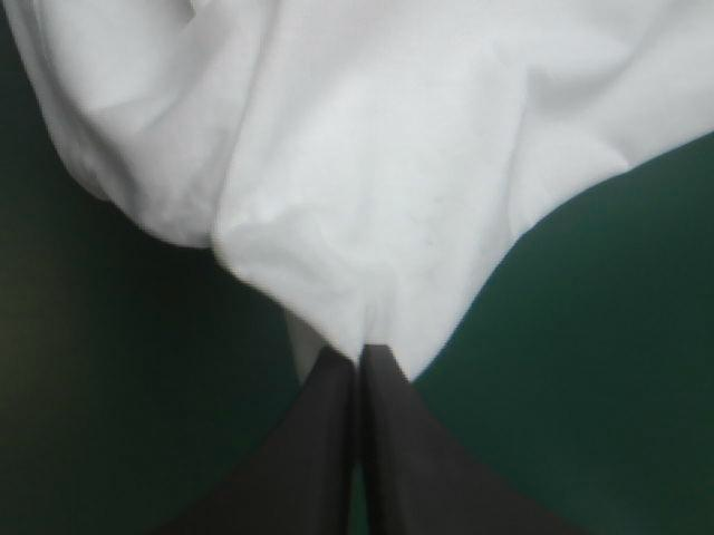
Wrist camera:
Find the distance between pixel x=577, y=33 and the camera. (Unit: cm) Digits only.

19.0

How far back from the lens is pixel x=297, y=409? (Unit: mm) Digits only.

89

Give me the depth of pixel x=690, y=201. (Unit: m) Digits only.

0.238

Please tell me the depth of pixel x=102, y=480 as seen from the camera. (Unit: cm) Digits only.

20.0

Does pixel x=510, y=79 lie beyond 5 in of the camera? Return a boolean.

true

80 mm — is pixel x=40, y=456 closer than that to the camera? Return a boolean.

false

